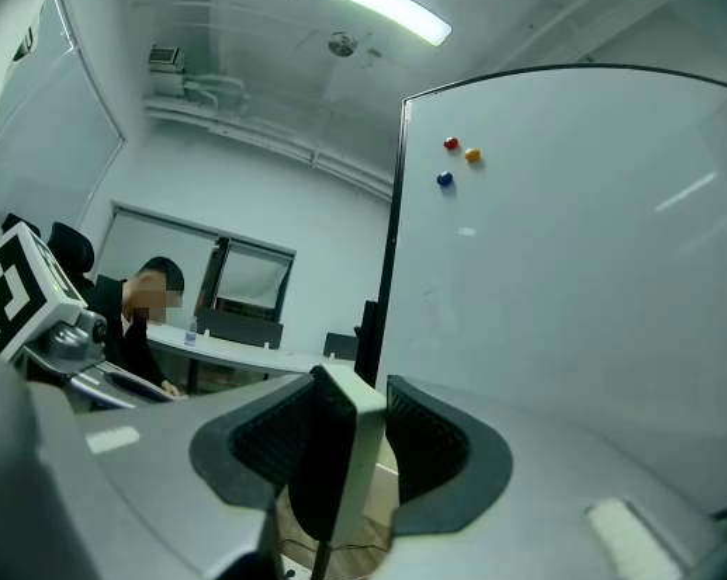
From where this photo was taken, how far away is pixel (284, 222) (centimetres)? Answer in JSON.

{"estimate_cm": 209.0}

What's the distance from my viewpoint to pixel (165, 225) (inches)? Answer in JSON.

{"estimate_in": 63.4}

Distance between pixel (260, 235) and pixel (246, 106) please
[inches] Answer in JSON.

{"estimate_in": 54.7}

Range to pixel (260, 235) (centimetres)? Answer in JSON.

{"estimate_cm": 199.0}

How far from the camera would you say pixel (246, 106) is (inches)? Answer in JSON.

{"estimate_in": 60.3}

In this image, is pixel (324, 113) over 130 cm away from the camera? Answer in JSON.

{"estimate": true}

